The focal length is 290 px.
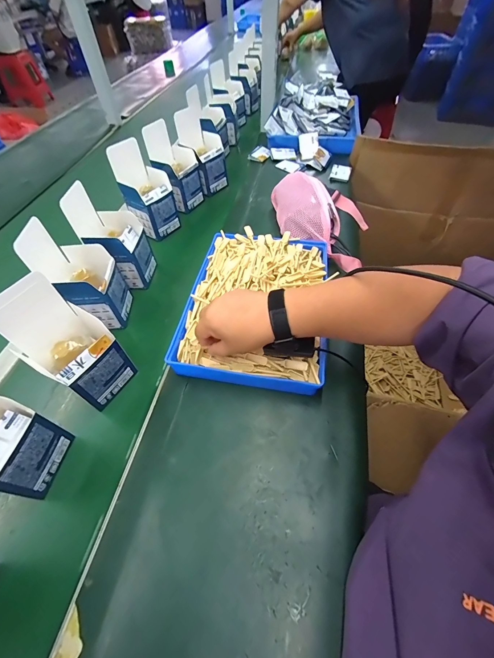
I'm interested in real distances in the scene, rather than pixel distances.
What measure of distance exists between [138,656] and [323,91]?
1.474 meters

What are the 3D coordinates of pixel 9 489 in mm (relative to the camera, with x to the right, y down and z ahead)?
(-260, 176, 320)

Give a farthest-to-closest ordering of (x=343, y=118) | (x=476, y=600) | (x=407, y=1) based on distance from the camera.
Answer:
(x=407, y=1) > (x=343, y=118) > (x=476, y=600)

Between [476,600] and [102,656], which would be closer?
[476,600]

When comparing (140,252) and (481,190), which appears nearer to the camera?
(140,252)

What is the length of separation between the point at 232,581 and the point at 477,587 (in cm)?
23.4

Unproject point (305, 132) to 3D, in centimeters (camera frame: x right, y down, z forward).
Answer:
(17.9, -60.2, 86.9)

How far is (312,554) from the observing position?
1.046 ft

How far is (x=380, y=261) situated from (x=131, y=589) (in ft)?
3.532

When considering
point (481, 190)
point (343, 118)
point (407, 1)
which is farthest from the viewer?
point (407, 1)

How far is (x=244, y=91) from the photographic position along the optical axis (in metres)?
1.056

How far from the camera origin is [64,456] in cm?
39.4

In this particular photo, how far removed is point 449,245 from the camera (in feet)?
3.178

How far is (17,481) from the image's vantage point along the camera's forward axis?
12.83 inches

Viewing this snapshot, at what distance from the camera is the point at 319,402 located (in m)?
0.420

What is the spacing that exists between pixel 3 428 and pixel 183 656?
303 mm

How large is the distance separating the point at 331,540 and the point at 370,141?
3.010ft

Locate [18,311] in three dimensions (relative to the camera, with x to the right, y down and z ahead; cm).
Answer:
(-28.2, -2.2, 35.5)

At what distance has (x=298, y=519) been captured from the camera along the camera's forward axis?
34.0cm

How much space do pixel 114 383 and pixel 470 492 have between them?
0.430 metres

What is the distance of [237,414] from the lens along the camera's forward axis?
414 millimetres

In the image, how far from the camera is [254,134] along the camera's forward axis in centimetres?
110.8

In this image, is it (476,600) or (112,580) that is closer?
(476,600)
